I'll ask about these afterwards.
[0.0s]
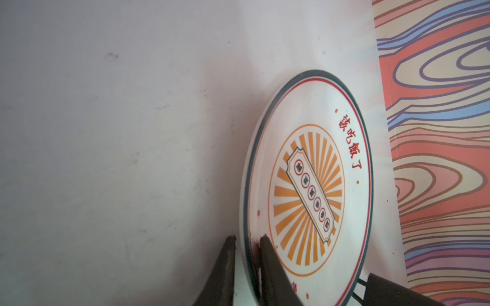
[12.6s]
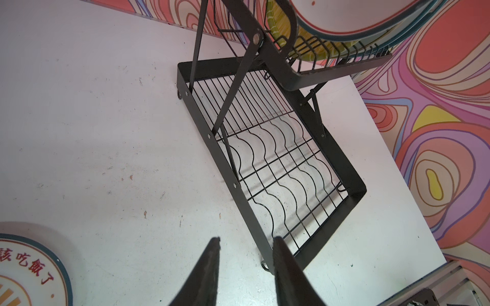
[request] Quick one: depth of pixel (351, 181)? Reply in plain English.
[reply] The camera is separated from pixel (351, 181) by 41.6 cm.
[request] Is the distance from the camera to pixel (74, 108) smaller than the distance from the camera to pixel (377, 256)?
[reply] Yep
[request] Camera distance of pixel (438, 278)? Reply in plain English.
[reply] From the lens, pixel (438, 278) is about 45.7 cm away.
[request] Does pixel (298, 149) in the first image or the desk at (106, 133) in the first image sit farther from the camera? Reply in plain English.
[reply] Depth comparison of pixel (298, 149) in the first image and the desk at (106, 133) in the first image: the farther is pixel (298, 149) in the first image.
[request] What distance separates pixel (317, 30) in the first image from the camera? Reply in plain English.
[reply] Pixel (317, 30) in the first image is at a depth of 16.3 cm.
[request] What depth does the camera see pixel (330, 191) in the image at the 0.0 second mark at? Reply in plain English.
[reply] Looking through the camera, pixel (330, 191) in the image at the 0.0 second mark is about 15.6 cm away.
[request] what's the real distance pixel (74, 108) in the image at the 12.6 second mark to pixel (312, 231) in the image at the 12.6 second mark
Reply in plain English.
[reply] The 3D distance between pixel (74, 108) in the image at the 12.6 second mark and pixel (312, 231) in the image at the 12.6 second mark comes to 49.8 cm.
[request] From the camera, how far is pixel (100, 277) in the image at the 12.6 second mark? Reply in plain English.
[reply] The camera sees pixel (100, 277) in the image at the 12.6 second mark at a depth of 22.8 cm.
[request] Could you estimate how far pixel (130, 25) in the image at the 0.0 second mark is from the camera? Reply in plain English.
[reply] The range from the camera to pixel (130, 25) in the image at the 0.0 second mark is 6.9 cm.
